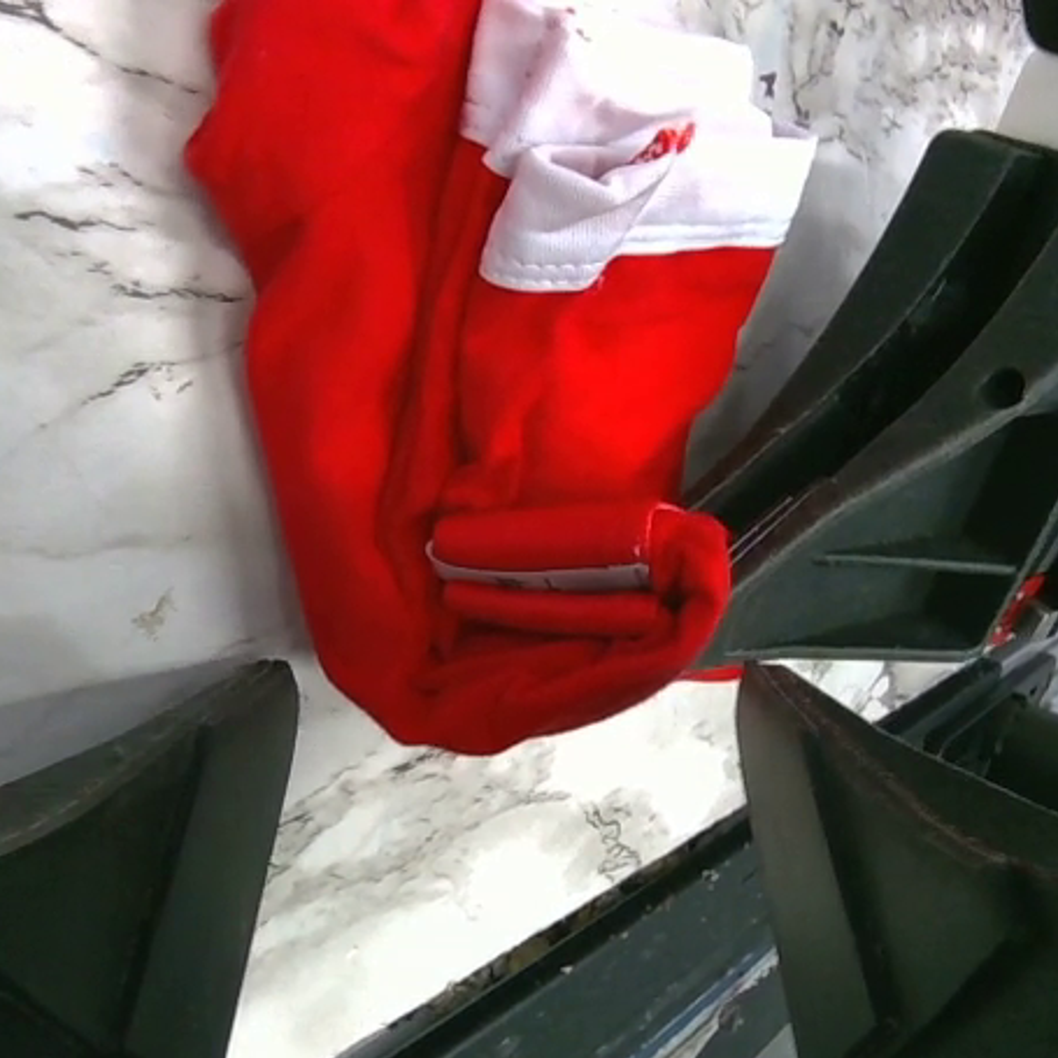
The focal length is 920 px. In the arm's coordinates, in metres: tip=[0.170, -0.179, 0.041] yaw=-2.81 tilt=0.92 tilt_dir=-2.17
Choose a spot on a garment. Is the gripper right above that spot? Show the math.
Garment: pixel (508, 266)
Going straight down, the gripper lands at: (512, 684)
Error right in the picture ≈ 0.005 m
Error up in the picture ≈ 0.065 m
Picture right, in the arm's axes = (cos(yaw), sin(yaw)) = (cos(-2.81), sin(-2.81)) = (-0.946, -0.326)
Picture up, in the arm's axes = (-sin(yaw), cos(yaw)) = (0.326, -0.946)
Move = error right * picture right + error up * picture up = 0.005 * (-0.946, -0.326) + 0.065 * (0.326, -0.946) = (0.016, -0.063) m
Target = tip + move = (0.170, -0.179) + (0.016, -0.063) = (0.186, -0.242) m
Length of the move = sqrt(0.016^2 + (-0.063)^2) = 0.065 m
Lined up (within 0.02 m)? 0.065 >= 0.02, so no
